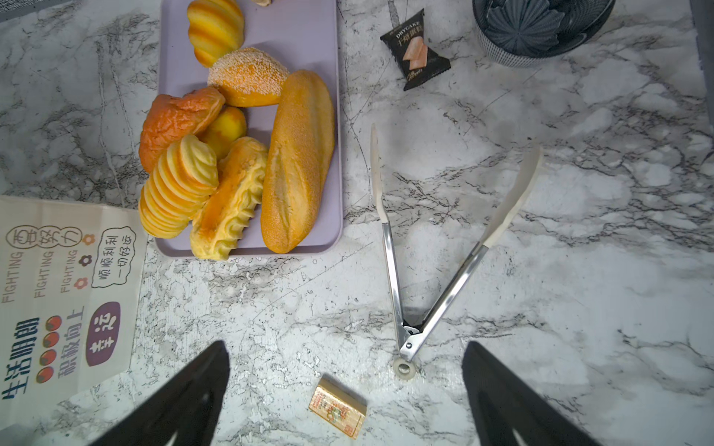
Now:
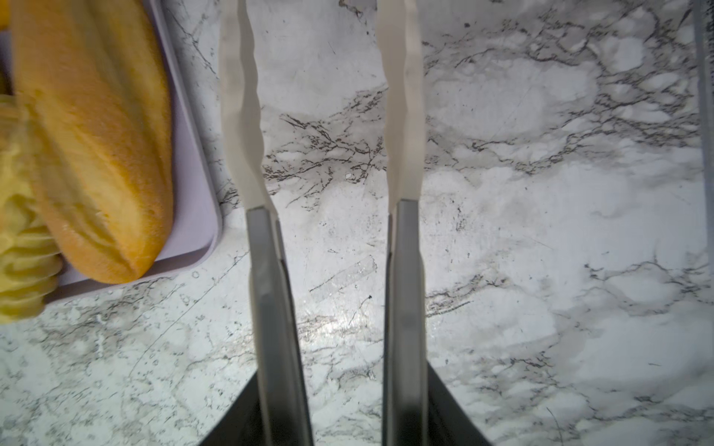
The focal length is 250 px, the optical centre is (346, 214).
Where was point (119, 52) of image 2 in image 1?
[320, 127]
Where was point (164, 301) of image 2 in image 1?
[290, 274]
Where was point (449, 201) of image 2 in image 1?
[503, 251]
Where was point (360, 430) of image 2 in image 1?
[405, 417]
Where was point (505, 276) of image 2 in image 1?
[544, 321]
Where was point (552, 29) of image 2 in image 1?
[594, 149]
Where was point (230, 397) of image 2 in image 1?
[314, 357]
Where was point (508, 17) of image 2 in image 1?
[561, 138]
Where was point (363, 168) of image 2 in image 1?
[442, 216]
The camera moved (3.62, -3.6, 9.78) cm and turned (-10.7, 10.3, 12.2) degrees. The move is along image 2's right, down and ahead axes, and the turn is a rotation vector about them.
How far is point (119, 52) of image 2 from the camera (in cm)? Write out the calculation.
Same point in image 1: (320, 127)
Lens distortion: small, but non-square pixels can throw off triangulation
Depth ≈ 15.0 cm
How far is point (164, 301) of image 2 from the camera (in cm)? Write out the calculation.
Same point in image 1: (290, 274)
Lens distortion: small
With the camera's turn undone = (290, 274) rotated by (10.7, -10.3, -12.2) degrees = (253, 244)
Disparity in x = 253 - 164 = 89 px
Pixels from centre = 253 - 346 = -93 px
Depth = (focal length × move right - pixels from centre × move ahead) / disparity = (250 × 3.62 - (-93) × 9.78) / 89 = (905 - (-909.54)) / 89 = 1814.54 / 89 = 20.4 cm
